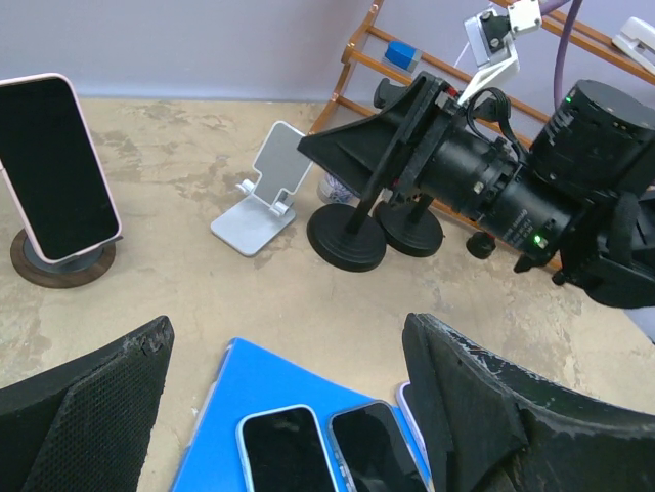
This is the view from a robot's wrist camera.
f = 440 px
Between the phone at pixel column 25, row 108 and the blue folder at pixel column 260, row 383, what's closest to the camera? phone
Could you tell me the width of the phone at pixel column 25, row 108, in m? Round it. Leave out the unit. 0.07
The phone at pixel column 25, row 108 length, in m? Round it. Leave out the unit. 0.15
